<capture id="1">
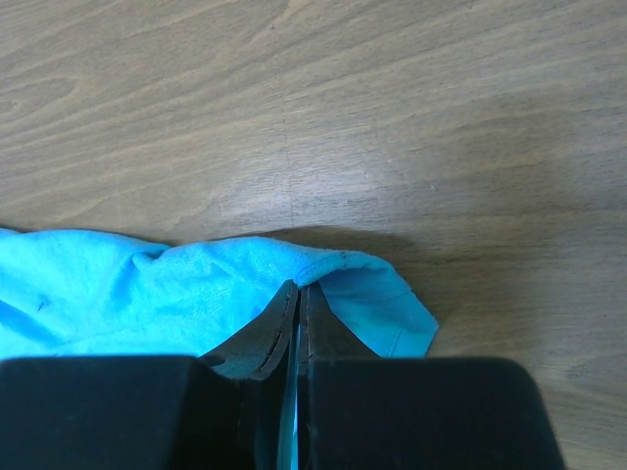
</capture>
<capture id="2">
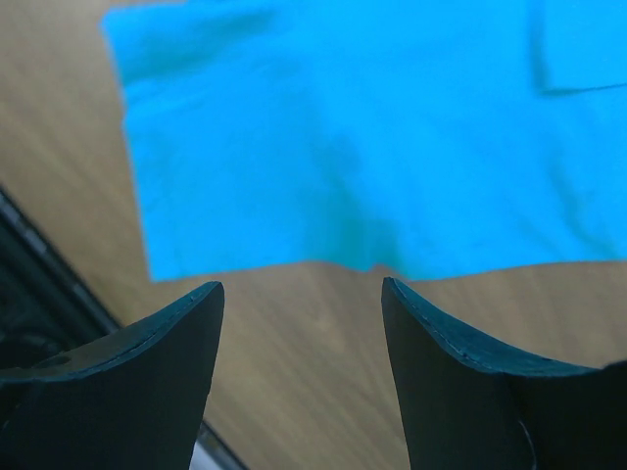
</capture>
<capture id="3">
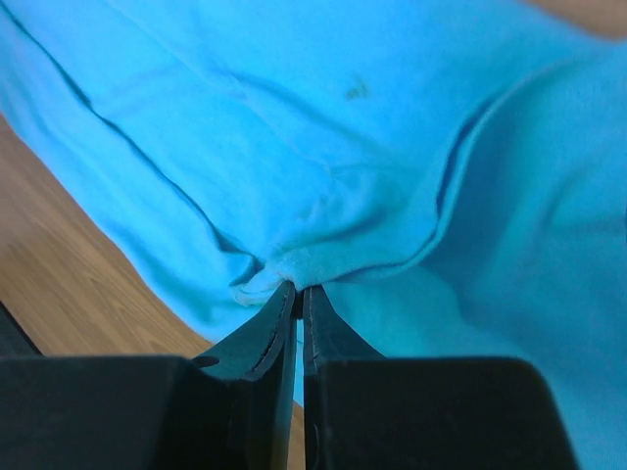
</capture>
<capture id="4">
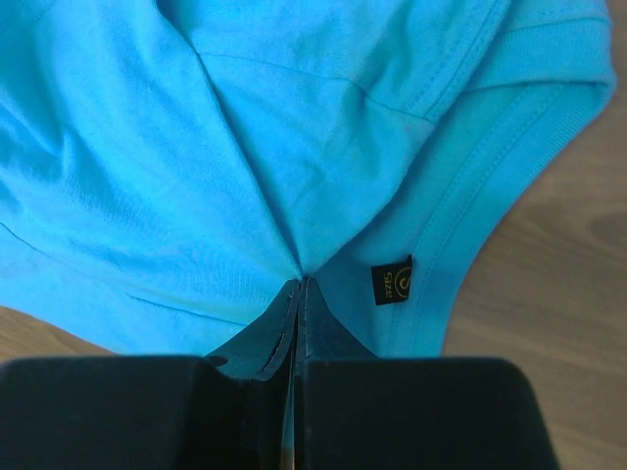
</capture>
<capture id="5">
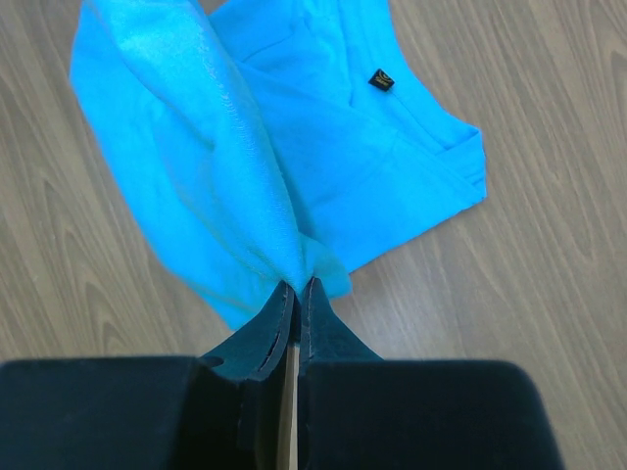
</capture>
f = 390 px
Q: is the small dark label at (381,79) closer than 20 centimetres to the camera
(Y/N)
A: N
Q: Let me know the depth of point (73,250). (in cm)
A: Around 31.5 centimetres
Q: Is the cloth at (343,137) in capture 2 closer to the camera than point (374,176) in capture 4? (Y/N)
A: N
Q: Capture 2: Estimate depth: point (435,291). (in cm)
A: Around 24.7 centimetres
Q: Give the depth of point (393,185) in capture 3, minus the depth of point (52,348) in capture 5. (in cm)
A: -14.5 centimetres
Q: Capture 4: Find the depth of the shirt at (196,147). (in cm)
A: Around 16.3 centimetres
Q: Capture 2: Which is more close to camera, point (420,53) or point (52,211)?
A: Point (420,53)
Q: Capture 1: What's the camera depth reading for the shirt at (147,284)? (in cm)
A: Around 22.0 centimetres
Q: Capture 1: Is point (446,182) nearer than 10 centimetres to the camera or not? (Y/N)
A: N
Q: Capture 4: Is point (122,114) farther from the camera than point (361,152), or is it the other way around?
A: Point (122,114)
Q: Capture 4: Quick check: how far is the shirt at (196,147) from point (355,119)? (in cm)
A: Around 6.8 centimetres
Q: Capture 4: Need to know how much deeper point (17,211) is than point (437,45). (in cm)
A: Around 7.1 centimetres
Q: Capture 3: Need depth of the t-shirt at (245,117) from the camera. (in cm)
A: Around 21.3 centimetres
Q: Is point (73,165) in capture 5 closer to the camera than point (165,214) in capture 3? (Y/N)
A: N
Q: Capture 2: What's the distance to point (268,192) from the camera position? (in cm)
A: Around 22.6 centimetres
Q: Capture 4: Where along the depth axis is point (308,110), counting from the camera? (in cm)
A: Around 14.5 centimetres
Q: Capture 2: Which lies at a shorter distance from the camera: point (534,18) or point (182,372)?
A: Point (182,372)
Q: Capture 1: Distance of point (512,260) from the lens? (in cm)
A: Around 14.4 centimetres
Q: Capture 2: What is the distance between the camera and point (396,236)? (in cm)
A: Around 23.0 centimetres
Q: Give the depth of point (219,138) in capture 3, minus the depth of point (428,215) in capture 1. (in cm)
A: 7.2 centimetres
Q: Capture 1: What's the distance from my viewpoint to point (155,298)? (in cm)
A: Around 22.1 centimetres
